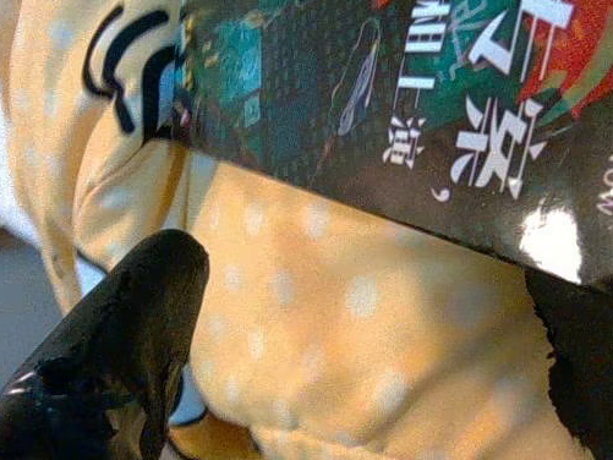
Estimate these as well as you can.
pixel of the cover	434,78
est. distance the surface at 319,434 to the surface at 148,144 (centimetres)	11.8
